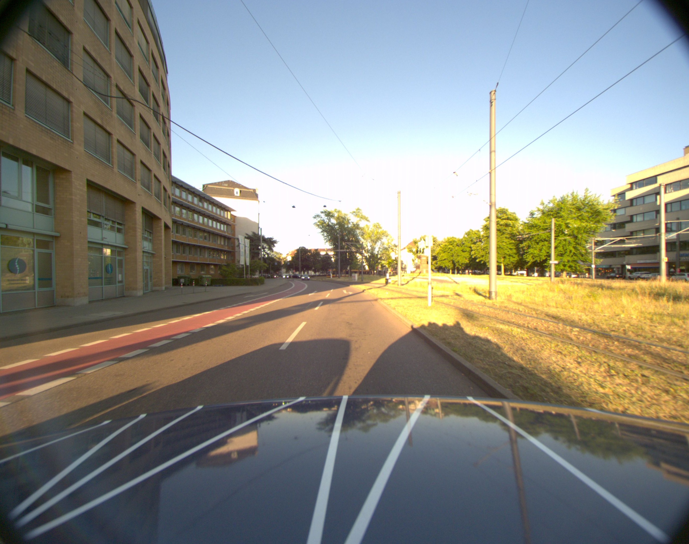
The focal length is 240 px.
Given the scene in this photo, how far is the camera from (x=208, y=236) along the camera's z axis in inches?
1826

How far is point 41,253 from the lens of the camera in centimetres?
1135

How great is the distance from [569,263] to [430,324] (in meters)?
52.4

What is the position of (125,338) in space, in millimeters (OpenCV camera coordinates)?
(-6382, 1859, 7018)

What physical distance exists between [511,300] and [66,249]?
23.8 meters

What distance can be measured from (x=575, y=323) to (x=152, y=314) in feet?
56.3

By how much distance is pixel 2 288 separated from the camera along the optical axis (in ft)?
32.5

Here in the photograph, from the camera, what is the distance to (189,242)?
40.9 meters

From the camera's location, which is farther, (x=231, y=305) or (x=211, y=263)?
(x=211, y=263)

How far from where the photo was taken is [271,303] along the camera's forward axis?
1495cm

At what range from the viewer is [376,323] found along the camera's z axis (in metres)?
8.10

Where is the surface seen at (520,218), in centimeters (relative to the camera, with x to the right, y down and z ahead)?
(3904, -1259, 5405)

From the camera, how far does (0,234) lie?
9.81 meters

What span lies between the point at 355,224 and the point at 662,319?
60238 mm

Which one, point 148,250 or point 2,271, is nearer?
point 2,271

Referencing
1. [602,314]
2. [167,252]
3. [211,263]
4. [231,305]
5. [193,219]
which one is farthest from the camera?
[211,263]

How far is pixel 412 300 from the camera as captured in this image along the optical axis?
1390 cm

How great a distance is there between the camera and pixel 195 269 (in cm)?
4303

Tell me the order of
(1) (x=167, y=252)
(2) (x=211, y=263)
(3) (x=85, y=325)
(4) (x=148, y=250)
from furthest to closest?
(2) (x=211, y=263)
(1) (x=167, y=252)
(4) (x=148, y=250)
(3) (x=85, y=325)

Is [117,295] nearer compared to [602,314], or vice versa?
[602,314]

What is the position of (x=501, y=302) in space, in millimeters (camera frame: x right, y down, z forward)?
(8329, 1473, 12918)

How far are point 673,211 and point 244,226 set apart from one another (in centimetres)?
9057

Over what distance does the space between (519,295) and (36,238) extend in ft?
84.7
